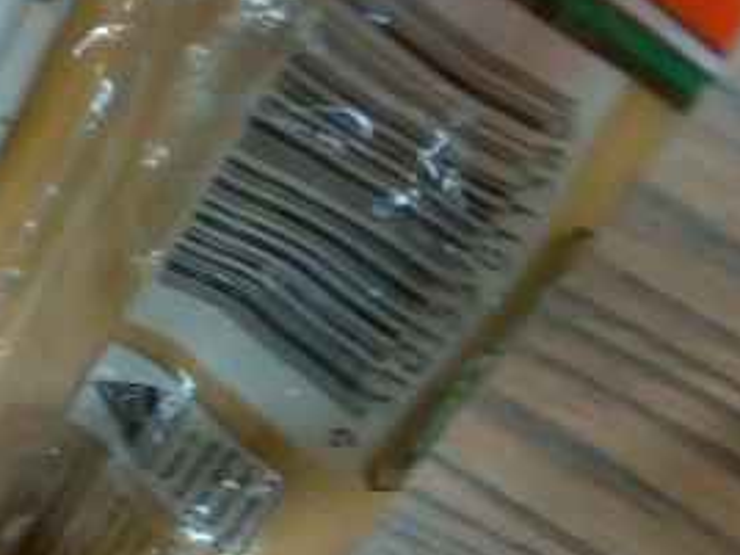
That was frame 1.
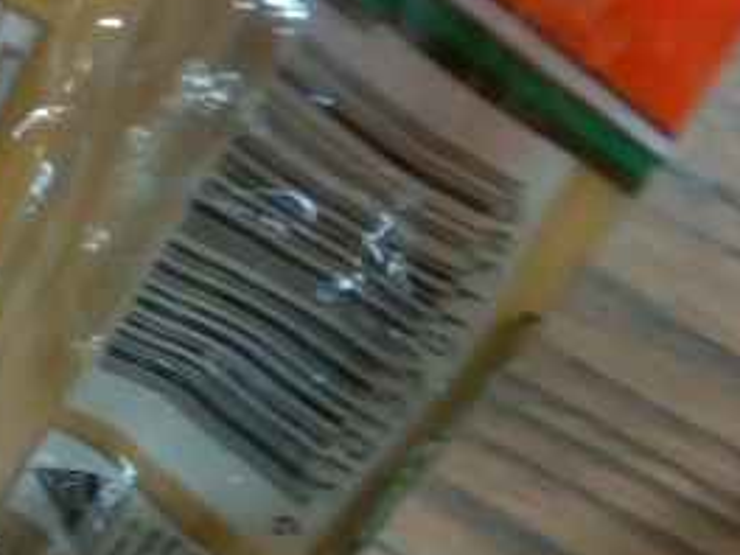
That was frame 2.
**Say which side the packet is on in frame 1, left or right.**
Left.

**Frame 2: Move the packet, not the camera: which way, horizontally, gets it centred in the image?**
Right.

